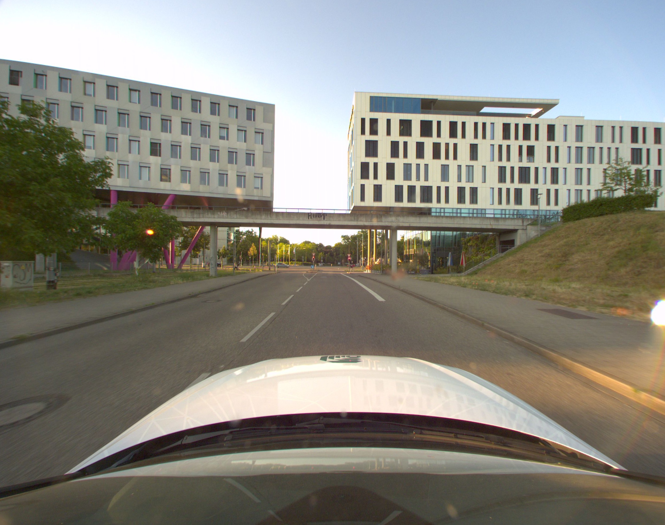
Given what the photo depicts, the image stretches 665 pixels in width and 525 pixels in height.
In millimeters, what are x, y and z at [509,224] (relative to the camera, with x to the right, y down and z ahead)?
(19345, -4008, 27959)

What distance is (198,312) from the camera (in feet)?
26.2

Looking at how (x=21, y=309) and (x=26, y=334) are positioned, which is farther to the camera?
(x=21, y=309)

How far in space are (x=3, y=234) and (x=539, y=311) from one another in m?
16.5

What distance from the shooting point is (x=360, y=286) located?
16011 mm

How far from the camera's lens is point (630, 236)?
16.5m

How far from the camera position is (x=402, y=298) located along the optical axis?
34.1 ft

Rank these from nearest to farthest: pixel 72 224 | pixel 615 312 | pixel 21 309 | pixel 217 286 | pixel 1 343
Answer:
pixel 1 343, pixel 615 312, pixel 21 309, pixel 72 224, pixel 217 286

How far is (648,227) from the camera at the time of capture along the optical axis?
53.9 feet

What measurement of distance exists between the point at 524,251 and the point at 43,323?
29.6 m

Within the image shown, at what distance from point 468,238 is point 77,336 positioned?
1637 inches

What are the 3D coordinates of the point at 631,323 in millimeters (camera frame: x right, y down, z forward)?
(6114, 1290, 5176)

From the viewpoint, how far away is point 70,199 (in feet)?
30.5

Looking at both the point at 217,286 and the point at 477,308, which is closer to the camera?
the point at 477,308

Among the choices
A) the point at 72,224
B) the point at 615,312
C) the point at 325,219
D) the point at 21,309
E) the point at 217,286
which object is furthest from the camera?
the point at 325,219

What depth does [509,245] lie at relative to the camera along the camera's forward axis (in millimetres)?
30189

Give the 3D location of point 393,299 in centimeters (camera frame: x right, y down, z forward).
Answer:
(223, 152, 984)

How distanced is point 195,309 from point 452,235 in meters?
47.6

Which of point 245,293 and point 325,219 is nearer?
point 245,293

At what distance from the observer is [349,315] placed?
7061 mm

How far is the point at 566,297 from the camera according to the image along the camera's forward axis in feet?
28.4

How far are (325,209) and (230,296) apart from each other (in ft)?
57.3

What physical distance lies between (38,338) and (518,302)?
40.8ft
